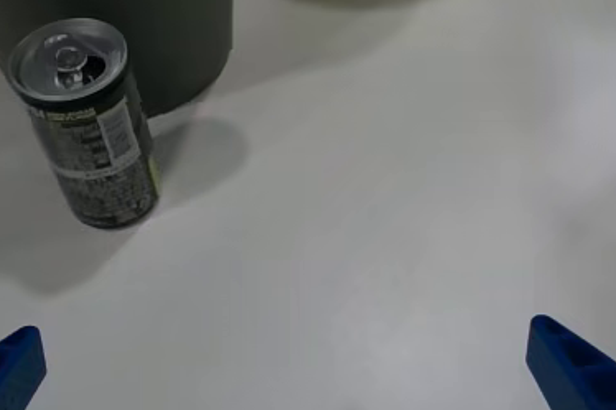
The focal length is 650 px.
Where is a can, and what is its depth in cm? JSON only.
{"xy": [81, 94], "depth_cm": 27.5}
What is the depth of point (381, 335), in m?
0.316
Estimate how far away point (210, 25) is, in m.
0.386
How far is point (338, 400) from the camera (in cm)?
29.6
